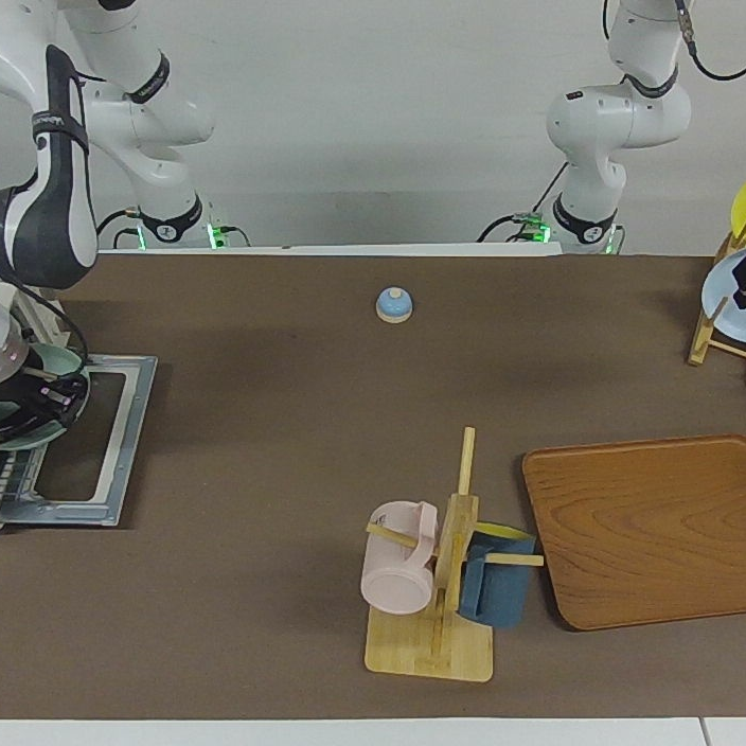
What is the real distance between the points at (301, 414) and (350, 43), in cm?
98.9
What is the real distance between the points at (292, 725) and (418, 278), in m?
0.765
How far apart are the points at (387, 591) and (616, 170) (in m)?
0.906
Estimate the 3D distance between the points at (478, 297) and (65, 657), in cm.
84.9
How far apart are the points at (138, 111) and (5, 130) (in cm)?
85.0
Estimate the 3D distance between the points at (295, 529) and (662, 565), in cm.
51.1
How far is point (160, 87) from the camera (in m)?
1.040
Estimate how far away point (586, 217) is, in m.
1.286
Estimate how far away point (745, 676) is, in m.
0.818
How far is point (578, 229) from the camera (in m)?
1.309
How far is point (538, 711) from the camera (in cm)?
78.7
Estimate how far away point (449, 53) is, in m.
1.562
